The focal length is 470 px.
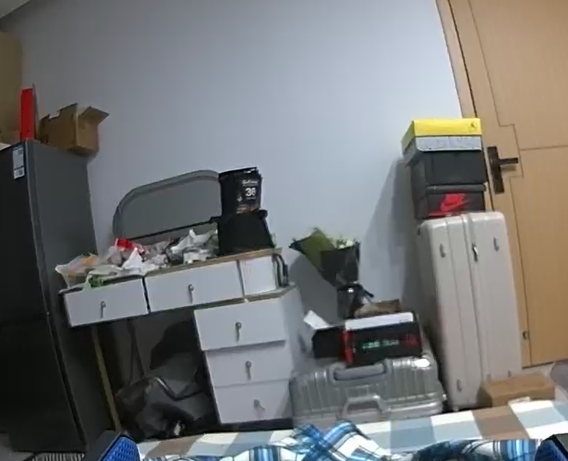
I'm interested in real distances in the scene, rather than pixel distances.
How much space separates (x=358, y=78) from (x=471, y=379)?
1341 mm

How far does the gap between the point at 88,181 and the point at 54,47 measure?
0.86 m

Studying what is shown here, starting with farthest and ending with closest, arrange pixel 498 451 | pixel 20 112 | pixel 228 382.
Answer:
1. pixel 20 112
2. pixel 228 382
3. pixel 498 451

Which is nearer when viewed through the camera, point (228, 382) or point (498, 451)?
point (498, 451)

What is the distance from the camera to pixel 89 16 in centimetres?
226.8

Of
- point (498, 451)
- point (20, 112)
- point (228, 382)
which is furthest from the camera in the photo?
point (20, 112)

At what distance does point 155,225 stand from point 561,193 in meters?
1.81

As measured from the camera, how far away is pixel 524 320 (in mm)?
1862

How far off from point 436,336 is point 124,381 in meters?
1.37

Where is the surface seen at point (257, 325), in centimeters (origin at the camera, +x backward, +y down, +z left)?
(-163.4, 33.0, 9.5)

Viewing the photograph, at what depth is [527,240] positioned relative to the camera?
6.111 feet

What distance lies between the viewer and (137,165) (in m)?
2.18

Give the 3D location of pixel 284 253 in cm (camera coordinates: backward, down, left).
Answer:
(-195.7, 9.3, -0.2)

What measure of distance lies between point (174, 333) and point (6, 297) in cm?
78.4

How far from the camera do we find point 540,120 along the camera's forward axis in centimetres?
185.2

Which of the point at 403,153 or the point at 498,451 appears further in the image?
the point at 403,153

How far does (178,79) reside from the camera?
84.80 inches

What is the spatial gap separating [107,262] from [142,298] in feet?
0.92

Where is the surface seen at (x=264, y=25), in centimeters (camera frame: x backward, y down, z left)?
(-208.8, -97.0, 11.3)

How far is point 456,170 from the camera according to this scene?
5.152 feet

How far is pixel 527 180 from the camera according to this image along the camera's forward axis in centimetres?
186.4

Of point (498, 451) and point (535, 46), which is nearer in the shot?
point (498, 451)

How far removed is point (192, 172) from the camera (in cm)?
207.1
